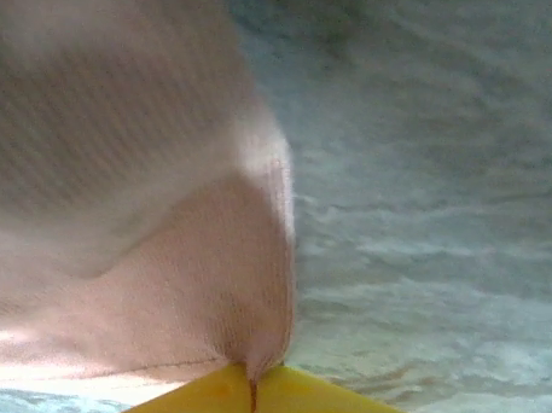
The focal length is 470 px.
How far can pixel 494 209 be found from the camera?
5.4cm

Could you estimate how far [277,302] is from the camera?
0.252 feet

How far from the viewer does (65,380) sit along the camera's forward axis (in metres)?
0.125

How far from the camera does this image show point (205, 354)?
0.315ft

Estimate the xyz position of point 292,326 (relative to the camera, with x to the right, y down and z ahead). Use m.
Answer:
(0.003, 0.020, 0.079)

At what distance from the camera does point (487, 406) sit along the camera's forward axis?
0.082 metres

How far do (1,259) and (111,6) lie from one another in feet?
0.198

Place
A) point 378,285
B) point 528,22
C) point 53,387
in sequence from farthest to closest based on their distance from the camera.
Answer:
1. point 53,387
2. point 378,285
3. point 528,22

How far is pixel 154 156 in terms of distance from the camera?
0.061 meters

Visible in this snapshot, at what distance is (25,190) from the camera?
70 millimetres

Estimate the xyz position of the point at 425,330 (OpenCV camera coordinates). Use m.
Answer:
(0.022, 0.019, 0.072)

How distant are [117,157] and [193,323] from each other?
0.129 ft

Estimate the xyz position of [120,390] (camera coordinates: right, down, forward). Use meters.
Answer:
(-0.040, 0.047, 0.118)

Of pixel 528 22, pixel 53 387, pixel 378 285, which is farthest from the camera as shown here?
pixel 53 387

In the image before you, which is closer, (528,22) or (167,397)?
(528,22)

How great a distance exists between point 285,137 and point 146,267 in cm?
4.0

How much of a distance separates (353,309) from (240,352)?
29 mm

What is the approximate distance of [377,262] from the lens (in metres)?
0.064

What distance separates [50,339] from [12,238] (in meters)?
0.040

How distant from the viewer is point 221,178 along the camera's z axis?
0.204ft

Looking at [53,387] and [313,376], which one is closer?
[313,376]
